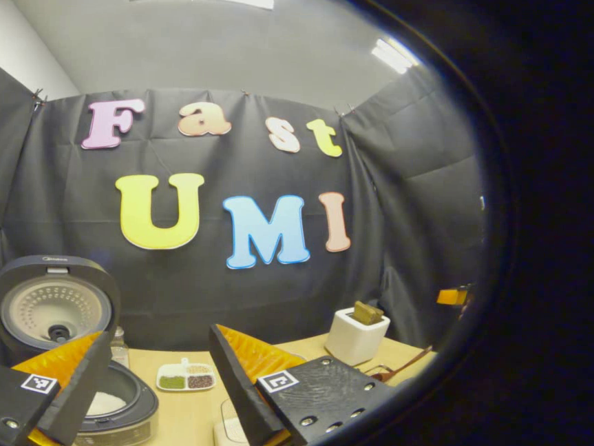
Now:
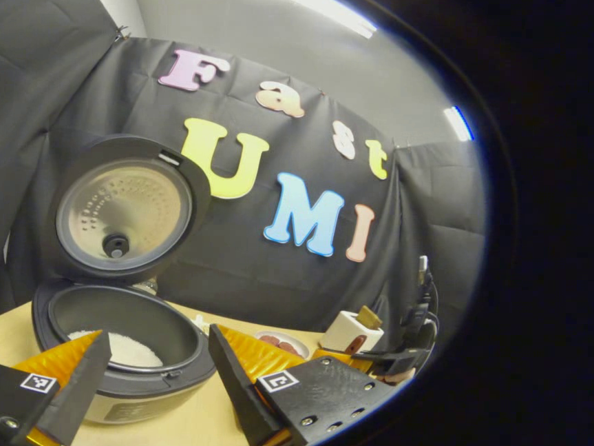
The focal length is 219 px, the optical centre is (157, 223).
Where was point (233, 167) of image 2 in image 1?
[174, 213]
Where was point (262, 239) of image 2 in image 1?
[228, 271]
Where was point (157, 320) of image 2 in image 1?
[118, 383]
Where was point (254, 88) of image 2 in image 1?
[174, 119]
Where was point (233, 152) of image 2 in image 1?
[171, 197]
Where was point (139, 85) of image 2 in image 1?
[65, 156]
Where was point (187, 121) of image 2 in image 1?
[118, 182]
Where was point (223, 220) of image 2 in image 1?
[183, 267]
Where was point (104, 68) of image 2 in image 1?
[30, 146]
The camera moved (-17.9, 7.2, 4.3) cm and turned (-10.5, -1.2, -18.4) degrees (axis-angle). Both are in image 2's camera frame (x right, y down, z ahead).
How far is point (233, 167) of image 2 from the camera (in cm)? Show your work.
In image 1: (174, 213)
Lens distortion: too large to triangulate
Depth by eye ≈ 82.3 cm
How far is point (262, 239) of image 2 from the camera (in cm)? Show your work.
In image 1: (228, 271)
Lens distortion: too large to triangulate
Depth by eye ≈ 80.7 cm
